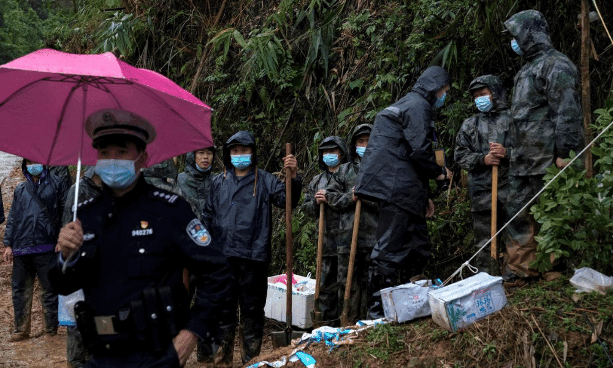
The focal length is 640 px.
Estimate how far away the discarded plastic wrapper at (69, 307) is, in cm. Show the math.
Endpoints: (75, 291), (75, 326)
Physical size ≈ 16.8 cm
Size in the image = 326 - 291 = 35 px
Distance from the camera = focal length · physical size / size in the image = 640 · 16.8 / 35 = 307.2 cm
